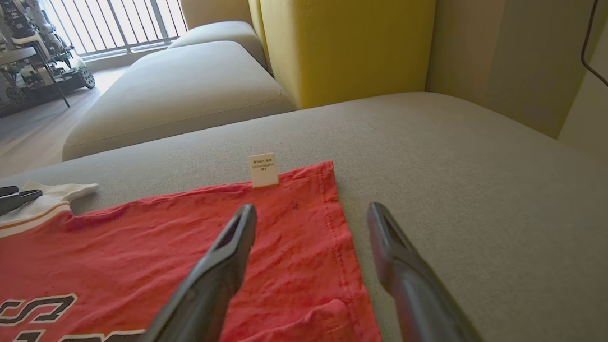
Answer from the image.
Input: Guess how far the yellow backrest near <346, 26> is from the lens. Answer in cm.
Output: 58.6 centimeters
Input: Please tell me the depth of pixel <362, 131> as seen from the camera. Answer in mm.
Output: 379 millimeters
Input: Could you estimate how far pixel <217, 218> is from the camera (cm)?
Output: 25.3 centimeters
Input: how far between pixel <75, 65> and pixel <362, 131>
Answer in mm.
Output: 3210 millimeters
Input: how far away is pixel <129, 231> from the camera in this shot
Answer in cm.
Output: 25.0 centimeters
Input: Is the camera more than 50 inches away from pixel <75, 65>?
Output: Yes
